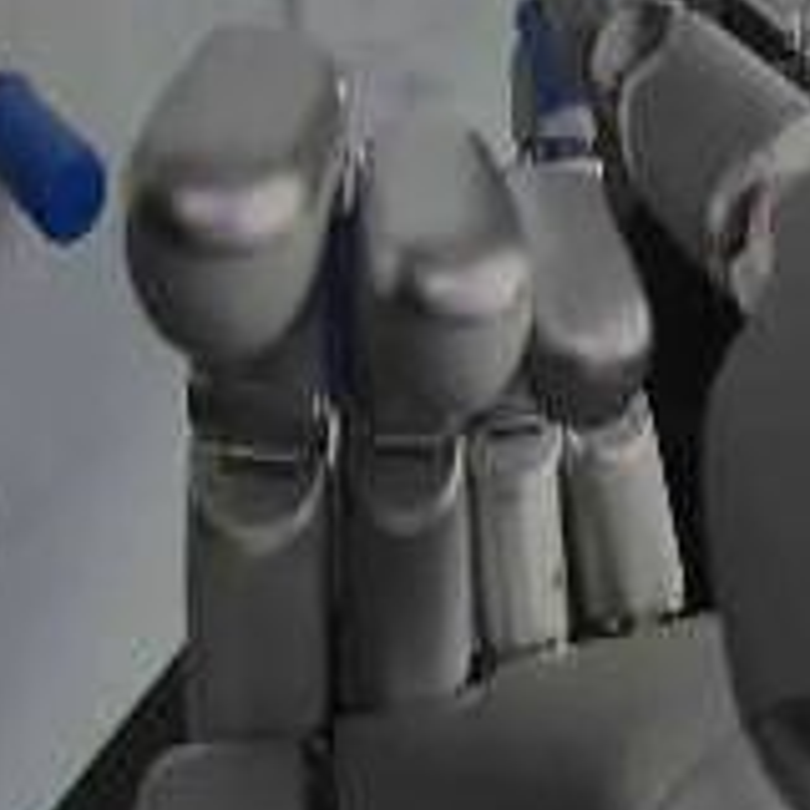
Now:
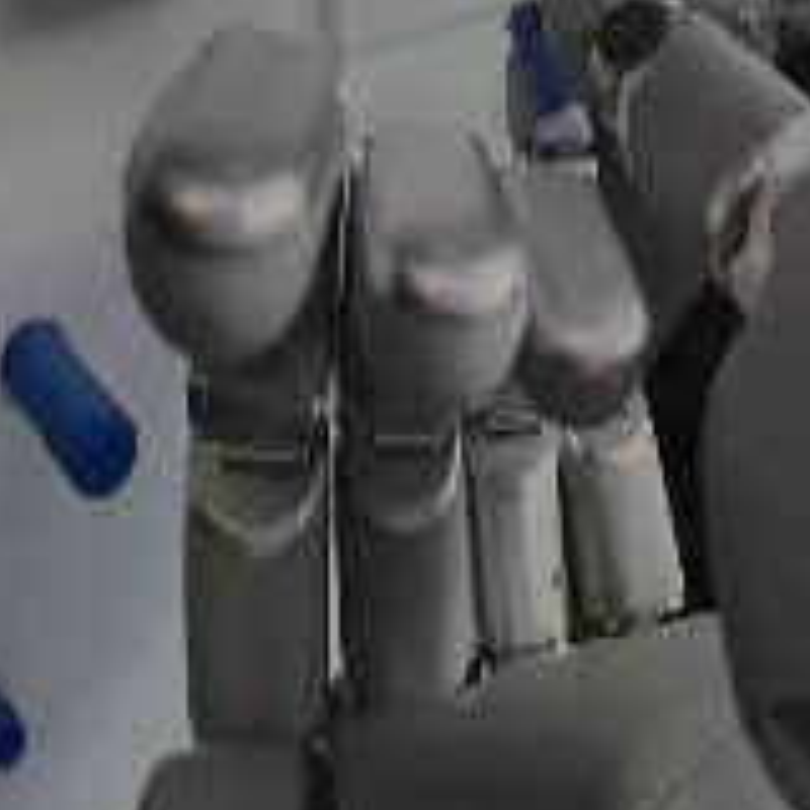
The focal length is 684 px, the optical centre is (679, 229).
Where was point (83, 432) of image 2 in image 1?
[51, 176]
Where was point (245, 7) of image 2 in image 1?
out of view
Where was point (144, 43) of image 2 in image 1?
out of view
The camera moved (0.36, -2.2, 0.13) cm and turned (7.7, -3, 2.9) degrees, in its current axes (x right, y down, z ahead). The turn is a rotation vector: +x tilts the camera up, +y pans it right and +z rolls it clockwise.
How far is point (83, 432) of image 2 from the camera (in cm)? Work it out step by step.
In image 1: (51, 176)
Lens distortion: too large to triangulate
Estimated depth ≈ 9.5 cm
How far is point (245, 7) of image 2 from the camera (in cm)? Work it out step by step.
In image 1: out of view, so can't triangulate
Estimated depth ≈ 15.6 cm
